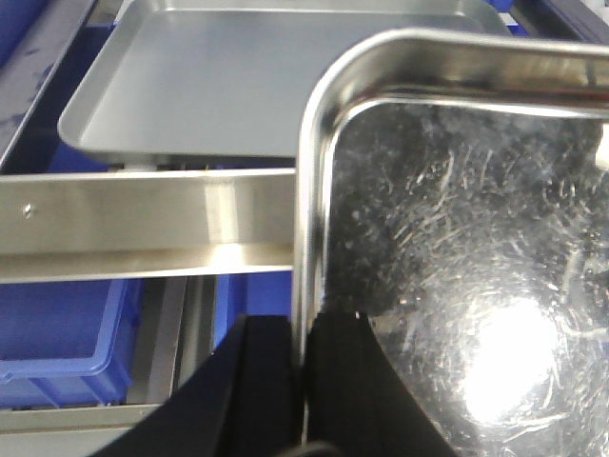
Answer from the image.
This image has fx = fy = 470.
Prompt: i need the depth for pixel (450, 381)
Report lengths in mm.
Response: 148 mm.

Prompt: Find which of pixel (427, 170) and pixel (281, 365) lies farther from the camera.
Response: Pixel (427, 170).

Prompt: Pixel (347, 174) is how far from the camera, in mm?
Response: 145 mm.

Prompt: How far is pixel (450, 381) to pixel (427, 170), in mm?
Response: 66 mm.

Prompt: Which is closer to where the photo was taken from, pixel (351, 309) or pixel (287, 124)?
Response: Pixel (351, 309).

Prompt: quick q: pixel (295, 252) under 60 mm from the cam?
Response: No.

